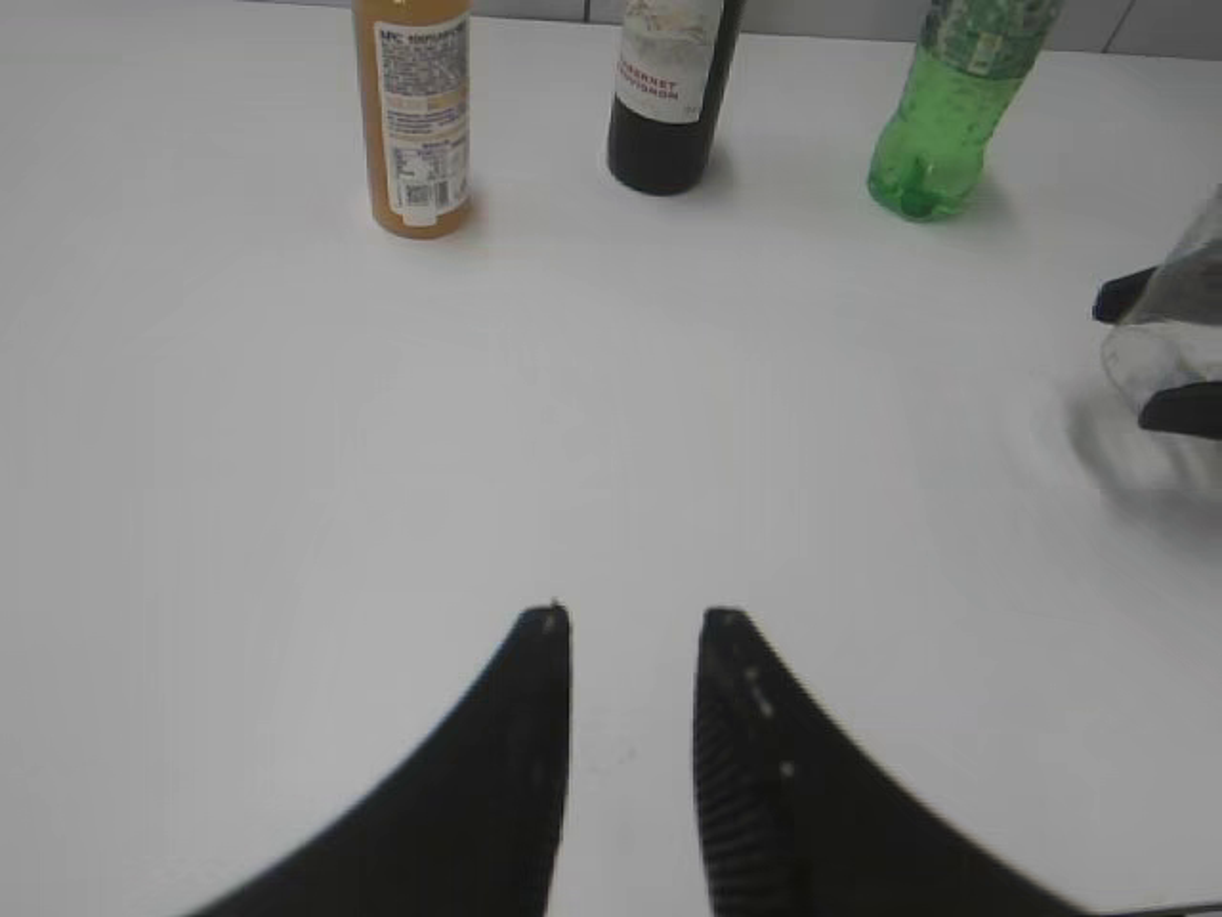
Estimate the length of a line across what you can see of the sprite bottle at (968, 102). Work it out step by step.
Physical span ≈ 5.3 cm
Endpoints: (910, 74), (1001, 118)
Span in pixels = √((1001 - 910)² + (118 - 74)²) = 101 px
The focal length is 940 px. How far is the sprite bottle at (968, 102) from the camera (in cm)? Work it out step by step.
Depth = focal length · physical span / span in pixels = 940 · 5.3 / 101 = 49.3 cm
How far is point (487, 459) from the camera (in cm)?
39.4
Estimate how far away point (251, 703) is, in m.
0.318
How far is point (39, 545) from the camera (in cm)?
34.6
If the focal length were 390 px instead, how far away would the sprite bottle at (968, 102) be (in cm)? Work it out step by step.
Depth = focal length · physical span / span in pixels = 390 · 5.3 / 101 = 20.5 cm
